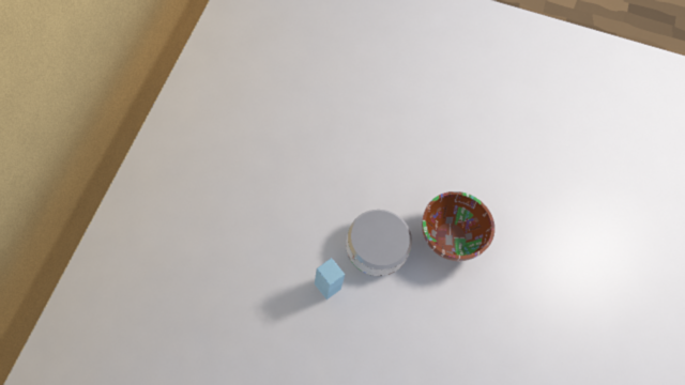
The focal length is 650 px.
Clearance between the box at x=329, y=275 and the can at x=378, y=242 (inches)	1.3
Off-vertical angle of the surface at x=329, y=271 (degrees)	89
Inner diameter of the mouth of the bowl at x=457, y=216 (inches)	3.4
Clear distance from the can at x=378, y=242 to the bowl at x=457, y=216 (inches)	0.6
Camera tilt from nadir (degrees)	27
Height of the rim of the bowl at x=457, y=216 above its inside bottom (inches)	1.8
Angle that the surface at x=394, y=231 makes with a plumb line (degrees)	90
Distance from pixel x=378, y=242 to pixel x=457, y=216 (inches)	5.0
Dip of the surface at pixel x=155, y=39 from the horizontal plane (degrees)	90
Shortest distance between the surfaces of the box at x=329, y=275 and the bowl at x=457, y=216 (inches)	4.8
